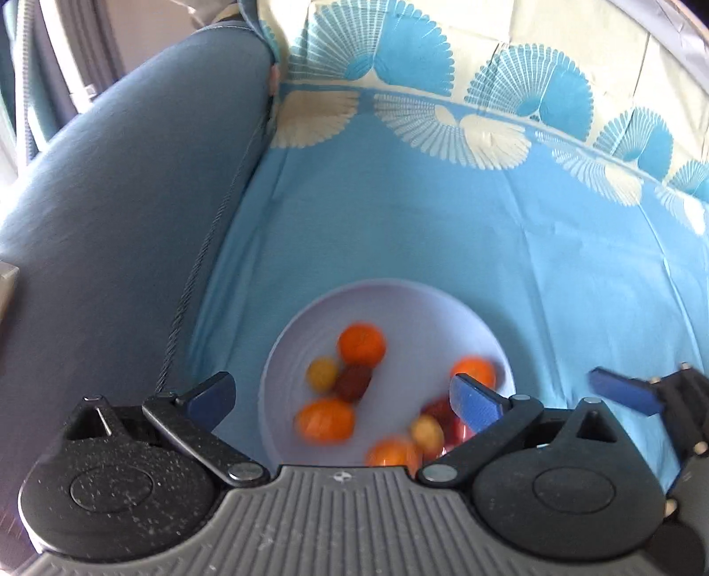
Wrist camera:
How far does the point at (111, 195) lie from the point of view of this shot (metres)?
0.18
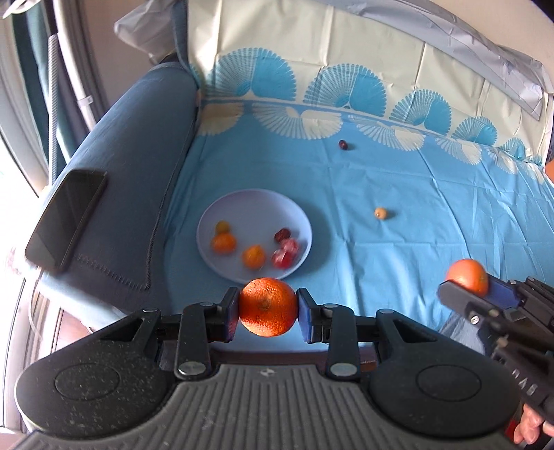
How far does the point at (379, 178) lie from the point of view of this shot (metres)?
0.58
